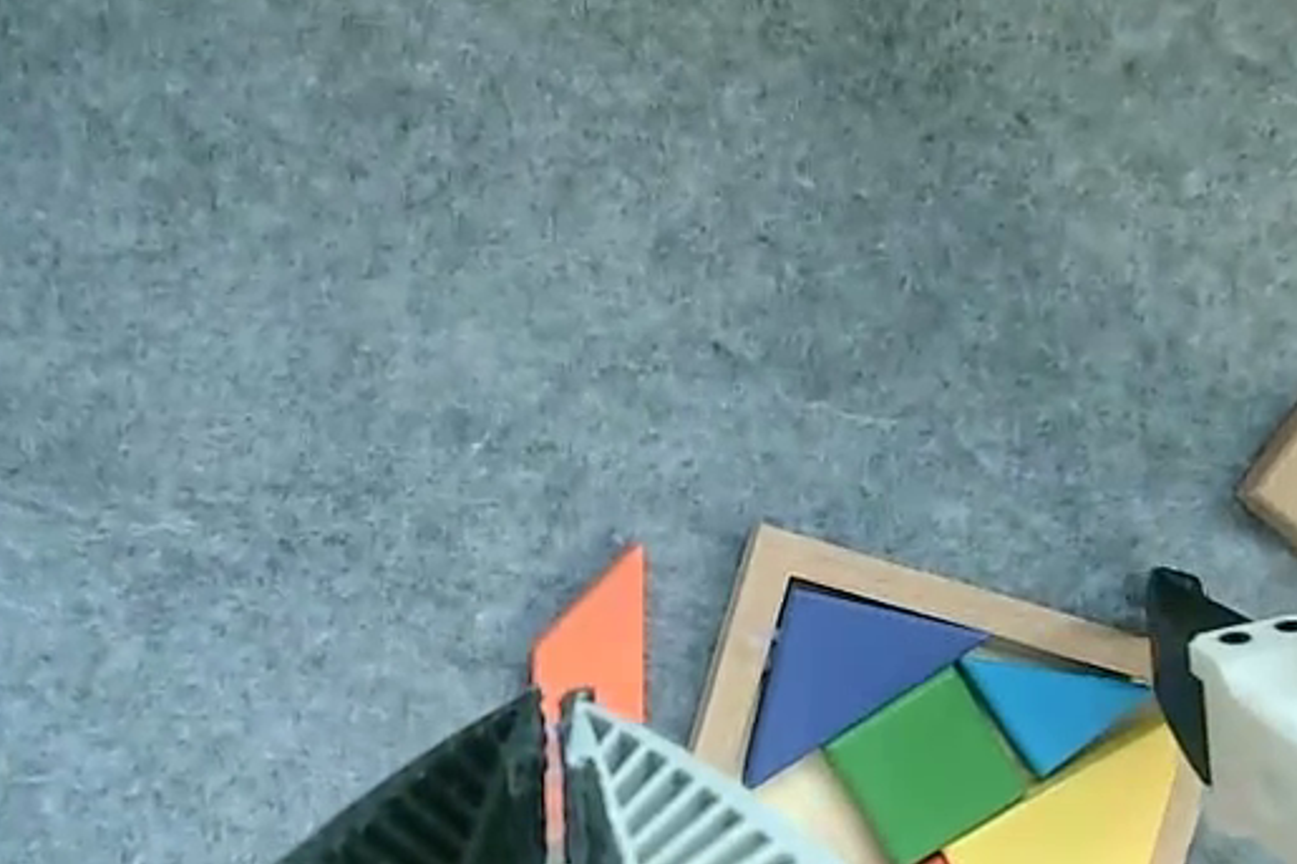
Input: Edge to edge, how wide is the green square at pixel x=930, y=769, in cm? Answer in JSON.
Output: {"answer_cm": 3.6}
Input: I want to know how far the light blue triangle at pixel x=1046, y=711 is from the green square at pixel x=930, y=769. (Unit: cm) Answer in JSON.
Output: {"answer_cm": 3.0}
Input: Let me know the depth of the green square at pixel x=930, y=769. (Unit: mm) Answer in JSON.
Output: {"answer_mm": 264}
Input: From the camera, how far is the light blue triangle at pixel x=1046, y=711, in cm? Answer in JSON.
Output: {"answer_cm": 26.6}
